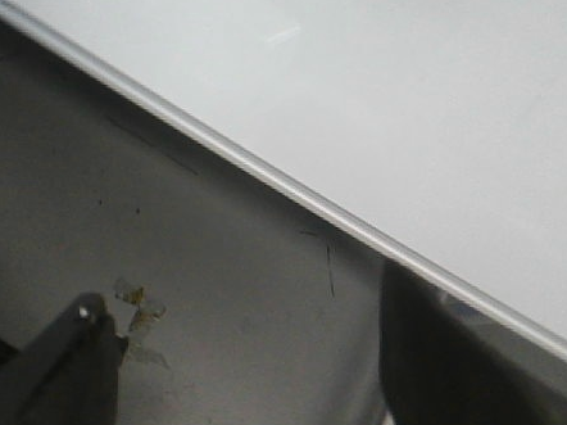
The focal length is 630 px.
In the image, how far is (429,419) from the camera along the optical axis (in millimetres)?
95

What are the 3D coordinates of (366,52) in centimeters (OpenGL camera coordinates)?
(5.2, 10.1, -39.5)

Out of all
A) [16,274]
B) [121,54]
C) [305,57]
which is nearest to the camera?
[305,57]

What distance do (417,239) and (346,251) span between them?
718 millimetres

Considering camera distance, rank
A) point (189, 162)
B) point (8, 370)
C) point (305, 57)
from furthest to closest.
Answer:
point (189, 162), point (305, 57), point (8, 370)

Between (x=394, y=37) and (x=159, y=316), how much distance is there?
0.806 metres

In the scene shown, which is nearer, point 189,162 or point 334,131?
point 334,131

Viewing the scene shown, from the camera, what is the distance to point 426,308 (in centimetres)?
10.2

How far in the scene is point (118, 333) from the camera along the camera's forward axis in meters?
1.063

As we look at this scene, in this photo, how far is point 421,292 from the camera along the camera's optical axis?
0.373ft

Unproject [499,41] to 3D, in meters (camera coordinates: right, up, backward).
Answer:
(0.124, 0.098, -0.368)

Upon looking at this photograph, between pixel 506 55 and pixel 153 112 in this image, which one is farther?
pixel 153 112

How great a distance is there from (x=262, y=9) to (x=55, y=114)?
827 mm

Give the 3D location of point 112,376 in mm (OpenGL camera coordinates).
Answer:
(-30, -29, -112)

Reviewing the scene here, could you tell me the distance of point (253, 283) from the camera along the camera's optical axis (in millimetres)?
1137

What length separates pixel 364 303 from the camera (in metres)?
1.181

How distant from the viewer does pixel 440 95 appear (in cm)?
40.0

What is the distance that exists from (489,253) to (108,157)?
2.666 feet

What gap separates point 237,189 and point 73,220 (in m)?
0.298

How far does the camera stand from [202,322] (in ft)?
3.608

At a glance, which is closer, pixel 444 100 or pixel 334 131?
pixel 444 100

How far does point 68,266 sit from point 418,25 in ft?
2.782

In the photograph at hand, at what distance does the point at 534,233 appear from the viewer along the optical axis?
1.466 feet
